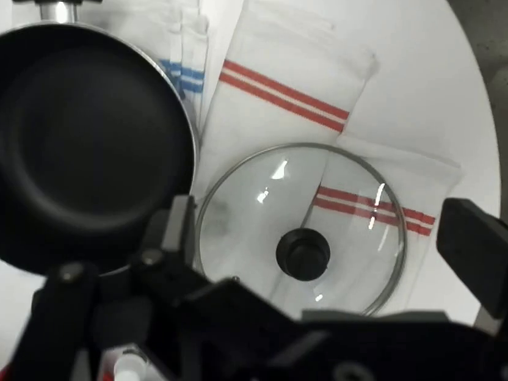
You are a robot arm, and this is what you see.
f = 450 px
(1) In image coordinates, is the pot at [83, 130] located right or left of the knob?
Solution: left
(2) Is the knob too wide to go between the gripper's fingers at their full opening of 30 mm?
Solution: Yes
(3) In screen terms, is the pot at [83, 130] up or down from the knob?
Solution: up
